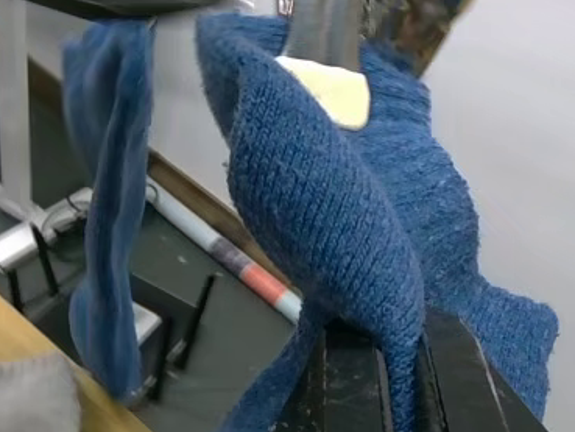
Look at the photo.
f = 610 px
nearer the camera? the spot at <287, 42> or the blue sock near <348, 183>
Return JSON.
Answer:
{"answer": "blue sock near <348, 183>"}
nearer the camera? the spot at <508, 343> or the spot at <519, 407>
Return JSON.
Answer:
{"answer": "spot at <519, 407>"}
distance from camera to the spot at <377, 345>, in m? Return JSON.
Answer:
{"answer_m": 0.079}
Say how far the blue sock near <348, 183> is from the spot at <287, 42>. (in m) Return JSON.
Answer:
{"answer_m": 0.055}
